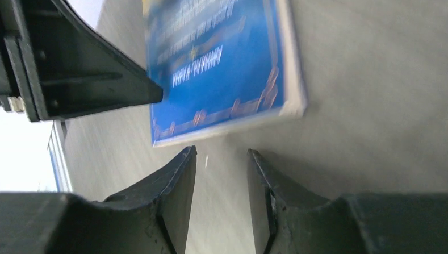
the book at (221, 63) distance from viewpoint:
0.154 meters
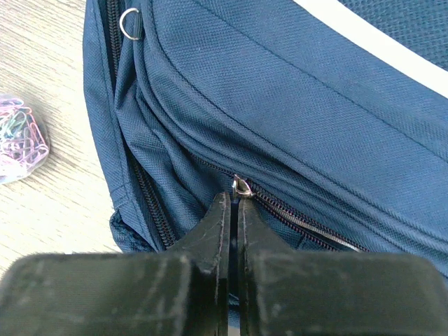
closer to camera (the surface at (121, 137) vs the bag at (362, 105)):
the bag at (362, 105)
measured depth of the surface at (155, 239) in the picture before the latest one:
0.064 meters
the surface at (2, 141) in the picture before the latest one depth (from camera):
0.493 meters
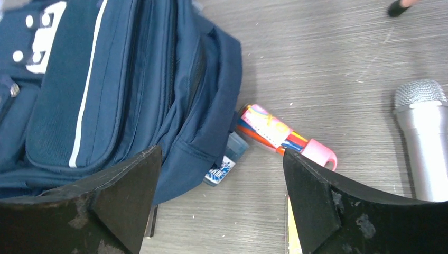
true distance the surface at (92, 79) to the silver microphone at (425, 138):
0.366 meters
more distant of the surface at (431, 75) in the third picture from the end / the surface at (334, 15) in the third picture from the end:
the surface at (334, 15) in the third picture from the end
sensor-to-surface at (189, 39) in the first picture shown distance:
0.178 meters
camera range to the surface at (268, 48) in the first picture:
0.130 meters
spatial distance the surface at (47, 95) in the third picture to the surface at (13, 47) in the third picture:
0.137 meters
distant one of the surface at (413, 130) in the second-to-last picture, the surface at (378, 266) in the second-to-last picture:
the surface at (413, 130) in the second-to-last picture
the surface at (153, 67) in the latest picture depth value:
0.234 meters
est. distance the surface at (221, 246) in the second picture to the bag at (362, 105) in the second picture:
0.083 meters
